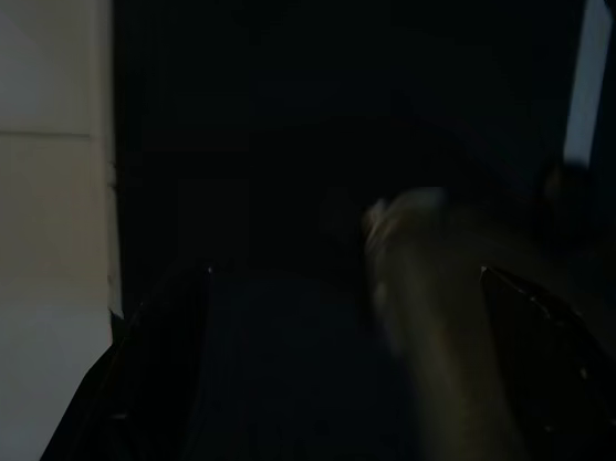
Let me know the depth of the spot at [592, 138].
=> ~51.9 centimetres.
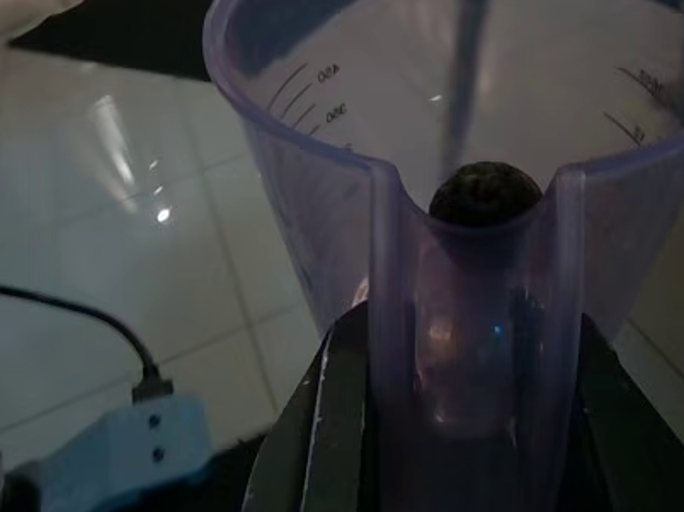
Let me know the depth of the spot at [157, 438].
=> ~36.0 centimetres.
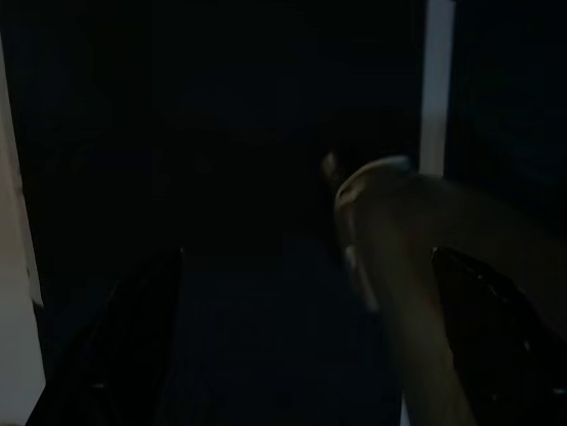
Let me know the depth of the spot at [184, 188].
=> ~58.8 centimetres.
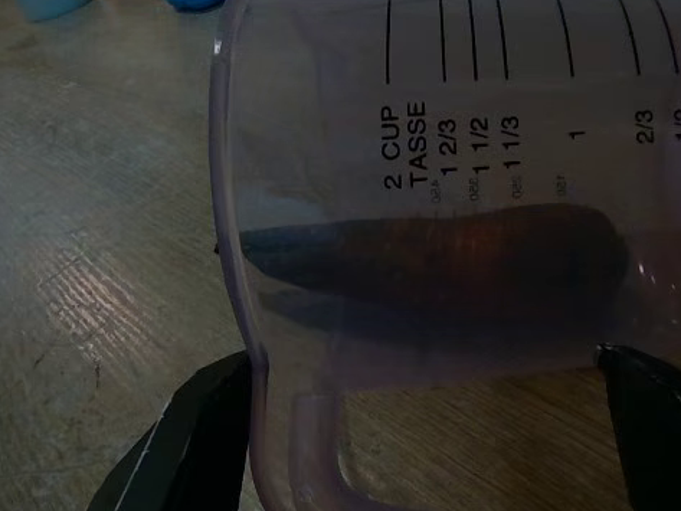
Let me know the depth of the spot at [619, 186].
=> ~10.5 centimetres.
